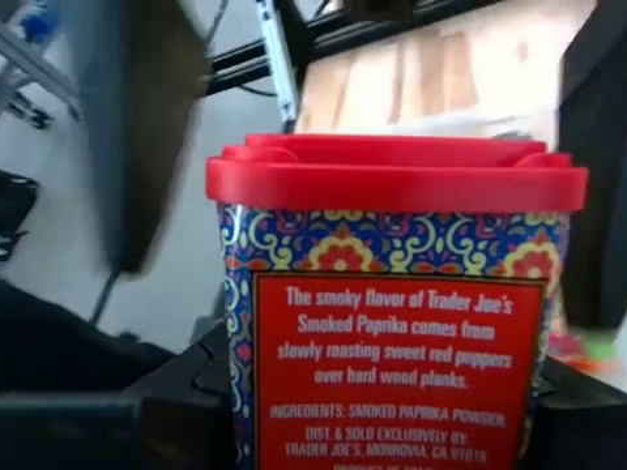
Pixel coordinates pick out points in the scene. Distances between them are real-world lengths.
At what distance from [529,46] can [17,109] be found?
12.185 feet

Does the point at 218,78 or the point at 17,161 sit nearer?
the point at 218,78

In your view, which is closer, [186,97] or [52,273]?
[186,97]

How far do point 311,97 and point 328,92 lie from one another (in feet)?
0.083

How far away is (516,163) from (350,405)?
0.115 feet

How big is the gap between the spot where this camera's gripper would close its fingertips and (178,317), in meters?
1.710

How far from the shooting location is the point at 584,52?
90 mm

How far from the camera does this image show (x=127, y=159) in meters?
0.078

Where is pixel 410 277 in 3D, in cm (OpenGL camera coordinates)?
(1.1, -0.5, -4.9)

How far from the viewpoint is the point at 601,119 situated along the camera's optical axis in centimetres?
7.5

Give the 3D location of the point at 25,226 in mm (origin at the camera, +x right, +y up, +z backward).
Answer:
(-1792, 53, -2595)

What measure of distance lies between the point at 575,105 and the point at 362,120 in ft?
1.433

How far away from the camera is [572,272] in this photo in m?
0.074

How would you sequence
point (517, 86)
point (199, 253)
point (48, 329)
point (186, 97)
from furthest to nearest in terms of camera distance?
point (199, 253)
point (48, 329)
point (517, 86)
point (186, 97)

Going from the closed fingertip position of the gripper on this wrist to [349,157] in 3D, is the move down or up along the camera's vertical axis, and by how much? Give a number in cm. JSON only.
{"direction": "up", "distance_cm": 2.8}

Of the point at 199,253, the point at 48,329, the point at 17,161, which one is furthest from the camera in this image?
the point at 17,161

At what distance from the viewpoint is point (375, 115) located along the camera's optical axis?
505 mm

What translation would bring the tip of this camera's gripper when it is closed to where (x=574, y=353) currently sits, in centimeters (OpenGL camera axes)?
(12.7, -4.3, -11.3)

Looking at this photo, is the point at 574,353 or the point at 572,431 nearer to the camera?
the point at 572,431

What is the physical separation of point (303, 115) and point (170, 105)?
491mm

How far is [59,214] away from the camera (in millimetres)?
2483

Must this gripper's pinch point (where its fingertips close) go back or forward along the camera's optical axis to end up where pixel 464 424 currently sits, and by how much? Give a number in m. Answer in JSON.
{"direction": "back", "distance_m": 0.056}

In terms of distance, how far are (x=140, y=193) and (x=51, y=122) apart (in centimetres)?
380.6

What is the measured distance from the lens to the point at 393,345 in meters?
0.051

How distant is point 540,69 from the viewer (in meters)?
0.427

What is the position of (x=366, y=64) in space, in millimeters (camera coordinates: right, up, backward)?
(70, 225, -559)

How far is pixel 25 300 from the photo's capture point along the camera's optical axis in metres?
0.629
